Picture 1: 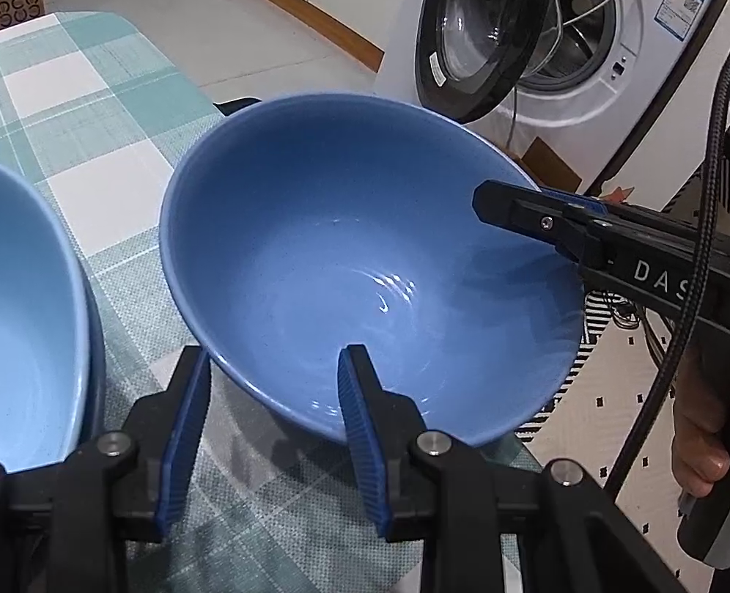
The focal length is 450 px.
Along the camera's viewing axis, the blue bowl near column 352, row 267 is 23.3 cm out.
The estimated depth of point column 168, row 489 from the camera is 6.7 cm.
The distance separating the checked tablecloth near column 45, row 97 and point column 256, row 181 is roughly 22.1 cm.
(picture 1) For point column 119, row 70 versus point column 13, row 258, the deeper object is point column 119, row 70.
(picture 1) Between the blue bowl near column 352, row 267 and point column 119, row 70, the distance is 26.1 cm.
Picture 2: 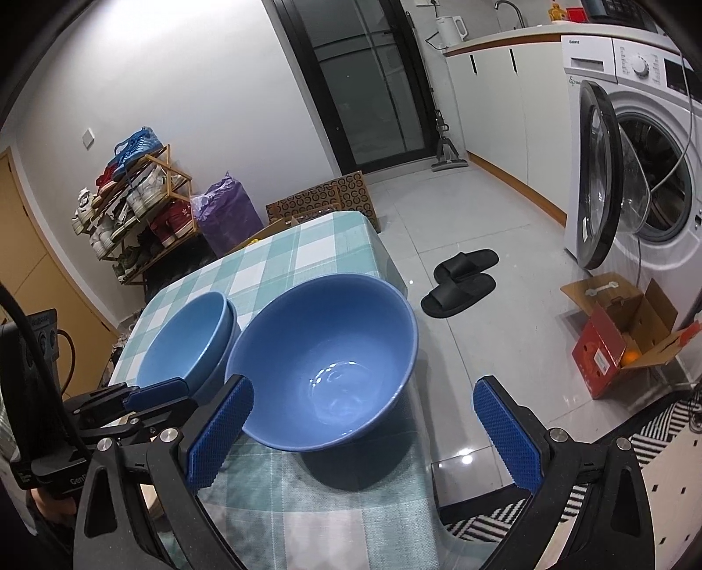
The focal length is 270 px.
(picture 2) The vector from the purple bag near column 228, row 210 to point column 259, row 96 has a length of 54.4 cm.
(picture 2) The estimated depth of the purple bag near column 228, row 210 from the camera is 96.0 cm.
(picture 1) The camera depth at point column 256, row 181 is 20.1 cm.
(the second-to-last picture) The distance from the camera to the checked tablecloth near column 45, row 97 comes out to 25.6 cm.
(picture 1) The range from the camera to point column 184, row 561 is 15.5 cm.
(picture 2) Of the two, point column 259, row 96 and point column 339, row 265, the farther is point column 259, row 96.
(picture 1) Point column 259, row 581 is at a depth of 16.1 cm.
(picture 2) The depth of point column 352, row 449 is 22.3 cm.
